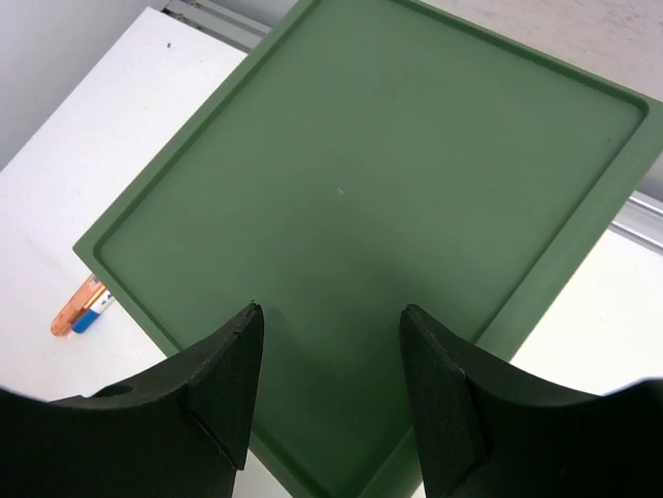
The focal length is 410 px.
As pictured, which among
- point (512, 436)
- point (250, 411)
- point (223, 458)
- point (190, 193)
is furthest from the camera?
point (190, 193)

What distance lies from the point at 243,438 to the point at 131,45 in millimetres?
632

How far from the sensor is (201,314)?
0.564 ft

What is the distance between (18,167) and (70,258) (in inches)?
7.19

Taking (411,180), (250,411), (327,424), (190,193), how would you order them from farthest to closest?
(190,193) → (411,180) → (327,424) → (250,411)

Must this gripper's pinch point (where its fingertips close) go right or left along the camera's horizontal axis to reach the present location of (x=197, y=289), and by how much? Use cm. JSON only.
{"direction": "left", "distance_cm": 5.9}

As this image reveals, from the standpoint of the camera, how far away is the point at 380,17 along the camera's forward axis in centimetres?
19.9

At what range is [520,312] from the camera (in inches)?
5.64

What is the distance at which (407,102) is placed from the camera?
0.180 metres

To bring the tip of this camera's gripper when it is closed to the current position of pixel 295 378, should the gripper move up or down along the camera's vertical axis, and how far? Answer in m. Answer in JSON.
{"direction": "down", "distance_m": 0.026}

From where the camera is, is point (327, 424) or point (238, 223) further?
point (238, 223)

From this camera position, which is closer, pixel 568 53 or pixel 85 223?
pixel 568 53

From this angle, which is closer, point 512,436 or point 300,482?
point 512,436

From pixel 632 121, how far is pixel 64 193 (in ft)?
1.905

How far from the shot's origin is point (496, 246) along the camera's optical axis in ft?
0.501

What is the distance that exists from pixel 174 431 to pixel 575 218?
0.147m

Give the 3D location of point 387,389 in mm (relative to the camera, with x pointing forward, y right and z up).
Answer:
(147, 18, -49)

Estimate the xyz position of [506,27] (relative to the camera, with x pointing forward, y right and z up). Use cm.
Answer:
(34.1, 14.1, 19.2)

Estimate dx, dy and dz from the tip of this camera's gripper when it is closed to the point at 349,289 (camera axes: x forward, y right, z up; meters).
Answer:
(0.012, 0.007, 0.007)

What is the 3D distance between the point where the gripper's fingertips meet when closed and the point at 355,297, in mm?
15

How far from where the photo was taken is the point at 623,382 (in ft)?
1.043

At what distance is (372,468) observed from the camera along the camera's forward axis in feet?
0.457

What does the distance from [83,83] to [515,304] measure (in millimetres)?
648

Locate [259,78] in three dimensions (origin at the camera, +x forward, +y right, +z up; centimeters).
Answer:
(20.4, -4.0, 8.8)

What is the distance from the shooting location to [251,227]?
179 millimetres

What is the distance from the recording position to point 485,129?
168mm

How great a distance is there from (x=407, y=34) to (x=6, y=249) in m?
0.551
